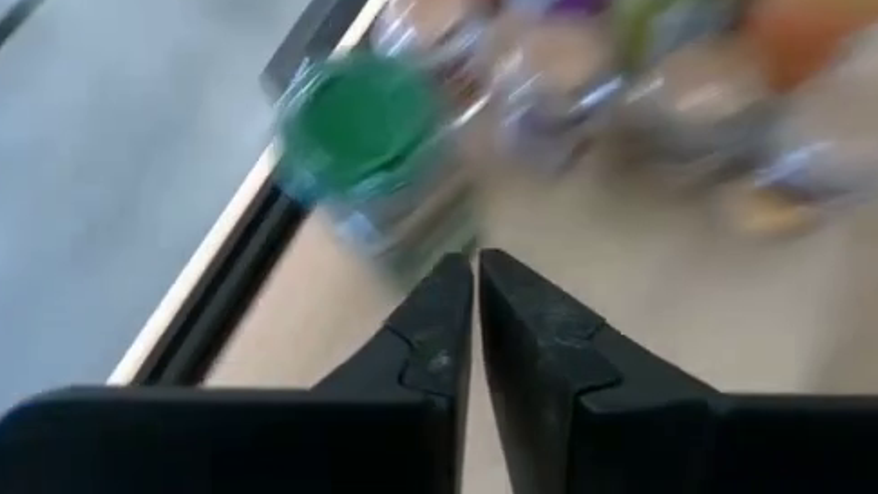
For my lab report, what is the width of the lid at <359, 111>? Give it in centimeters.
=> roughly 4.1 cm
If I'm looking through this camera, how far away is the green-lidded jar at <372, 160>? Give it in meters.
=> roughly 0.145 m
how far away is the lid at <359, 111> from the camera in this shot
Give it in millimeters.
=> roughly 149 mm
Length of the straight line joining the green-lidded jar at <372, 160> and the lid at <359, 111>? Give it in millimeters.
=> roughly 13 mm
